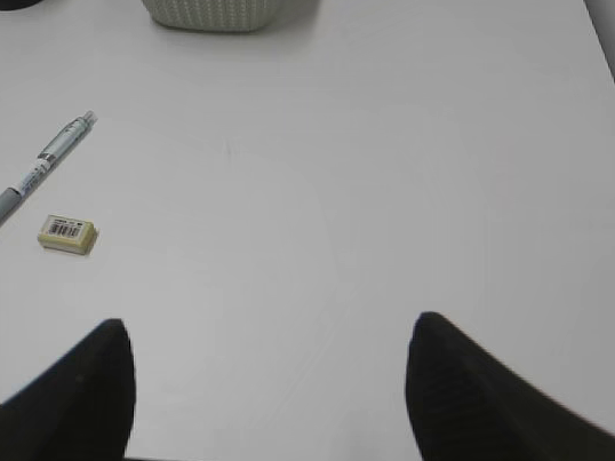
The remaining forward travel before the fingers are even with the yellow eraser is 257 mm.
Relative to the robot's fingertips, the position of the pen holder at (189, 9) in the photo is higher.
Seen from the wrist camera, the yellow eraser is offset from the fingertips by 138 mm left.
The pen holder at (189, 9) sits 494 mm from the camera.
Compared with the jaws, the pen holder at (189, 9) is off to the left.
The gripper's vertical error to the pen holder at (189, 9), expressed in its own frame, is 55 mm up.
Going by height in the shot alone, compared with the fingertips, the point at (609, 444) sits lower.
